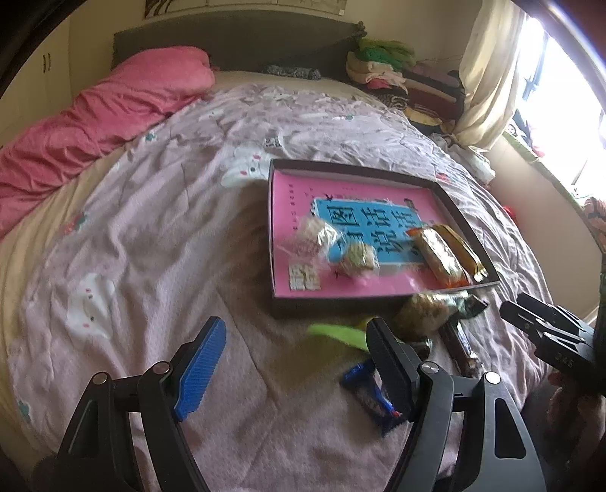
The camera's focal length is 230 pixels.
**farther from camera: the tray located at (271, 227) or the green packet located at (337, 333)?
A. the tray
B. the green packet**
A. the tray

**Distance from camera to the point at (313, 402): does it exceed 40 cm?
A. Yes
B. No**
B. No

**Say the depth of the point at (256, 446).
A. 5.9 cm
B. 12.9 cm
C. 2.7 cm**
B. 12.9 cm

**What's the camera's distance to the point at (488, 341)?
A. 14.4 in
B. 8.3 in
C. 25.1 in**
B. 8.3 in

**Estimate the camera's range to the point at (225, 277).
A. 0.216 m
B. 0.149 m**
A. 0.216 m

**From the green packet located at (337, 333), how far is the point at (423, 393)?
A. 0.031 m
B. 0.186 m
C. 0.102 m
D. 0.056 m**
C. 0.102 m

